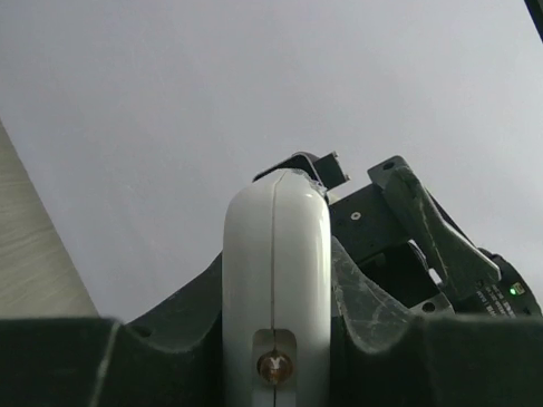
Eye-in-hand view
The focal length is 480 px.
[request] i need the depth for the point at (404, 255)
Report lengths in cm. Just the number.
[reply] 26.0
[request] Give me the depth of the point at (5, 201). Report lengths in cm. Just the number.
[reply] 70.0
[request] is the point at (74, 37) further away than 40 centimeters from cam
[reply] Yes.
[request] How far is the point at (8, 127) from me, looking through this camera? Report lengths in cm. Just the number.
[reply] 81.4
